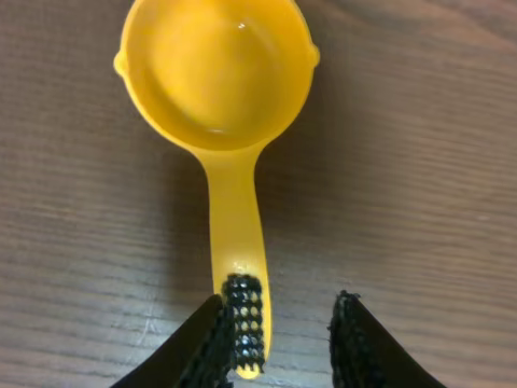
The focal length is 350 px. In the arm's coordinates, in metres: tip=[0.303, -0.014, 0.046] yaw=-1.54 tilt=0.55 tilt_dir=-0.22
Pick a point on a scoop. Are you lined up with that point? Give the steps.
Scoop: at (217, 59)
Where the gripper would land: (269, 293)
Offset right in the picture ~ -0.021 m
Offset up in the picture ~ 0.093 m
Picture right, in the arm's axes = (cos(yaw), sin(yaw)) = (cos(-1.54), sin(-1.54)) = (0.031, -1.000)
Picture up, in the arm's axes = (-sin(yaw), cos(yaw)) = (1.000, 0.031)
Move = offset right * picture right + offset up * picture up = -0.021 * (0.031, -1.000) + 0.093 * (1.000, 0.031) = (0.092, 0.024) m
New position = tip + move = (0.303, -0.014) + (0.092, 0.024) = (0.395, 0.010) m
Length of the move = sqrt(0.092**2 + 0.024**2) = 0.095 m
Lined up (within 0.02 m)? 0.095 >= 0.02, so no
